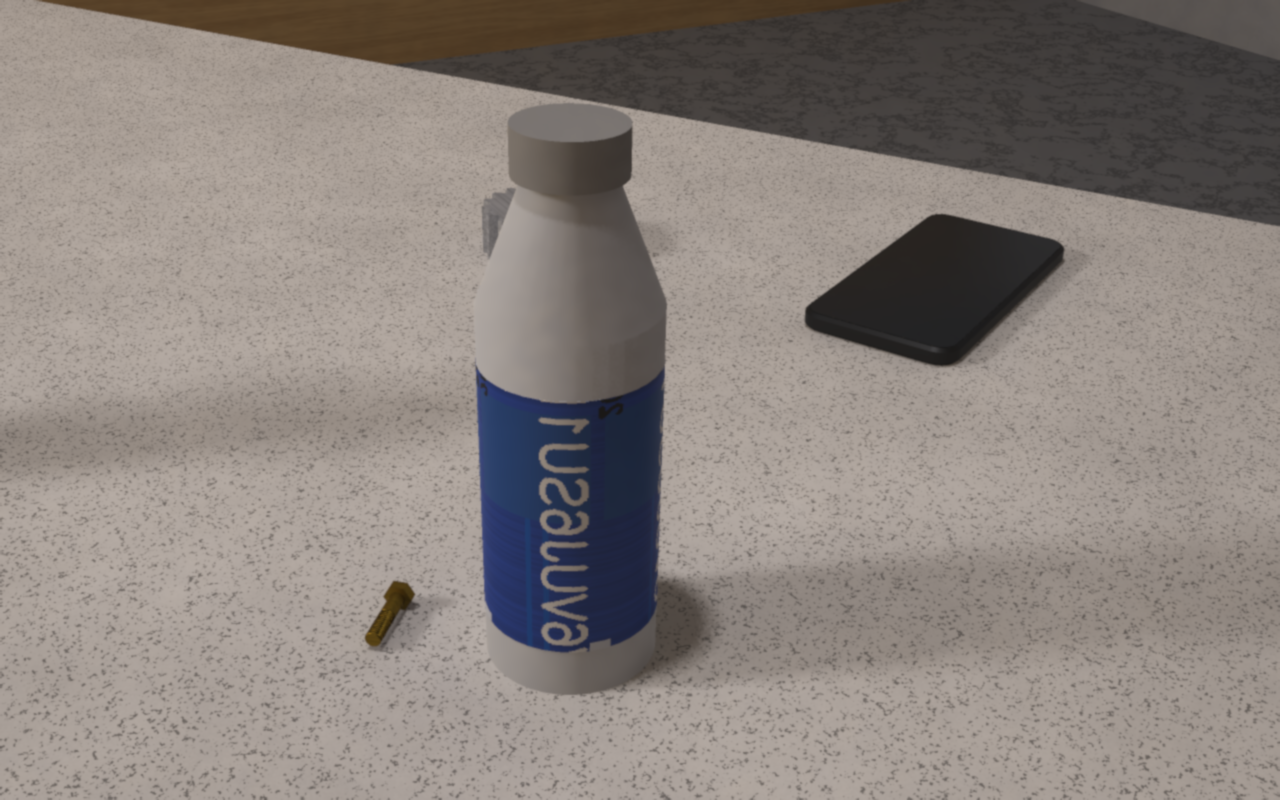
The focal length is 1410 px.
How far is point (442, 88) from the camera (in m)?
0.893
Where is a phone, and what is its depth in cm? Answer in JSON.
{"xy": [935, 288], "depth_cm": 61.9}
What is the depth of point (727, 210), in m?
0.718
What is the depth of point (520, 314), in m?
0.341
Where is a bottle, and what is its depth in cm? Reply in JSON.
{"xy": [570, 410], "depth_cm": 34.8}
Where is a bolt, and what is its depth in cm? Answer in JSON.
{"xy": [389, 611], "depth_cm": 41.3}
